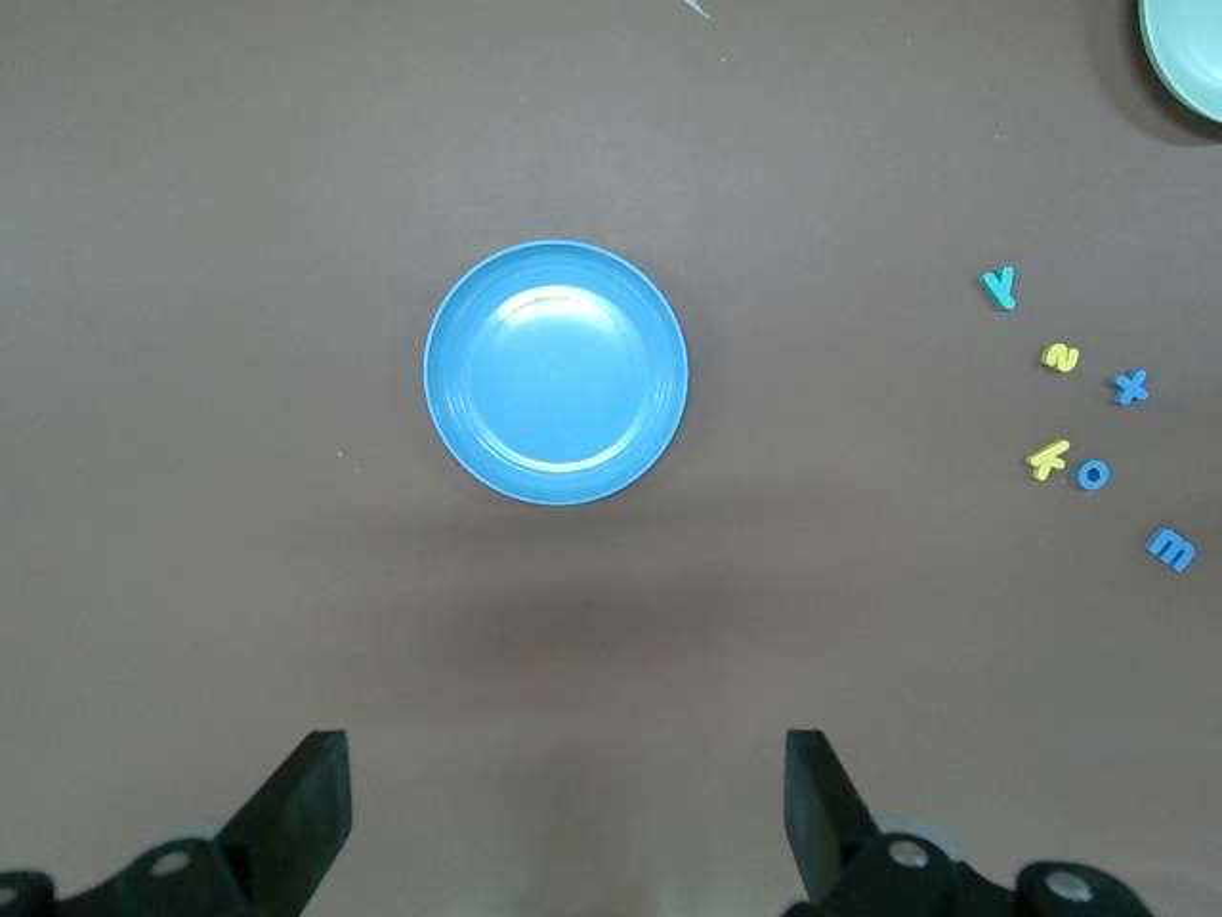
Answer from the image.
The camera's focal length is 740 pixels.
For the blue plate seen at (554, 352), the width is 0.198 meters.
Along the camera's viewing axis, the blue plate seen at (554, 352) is 0.567 meters out.
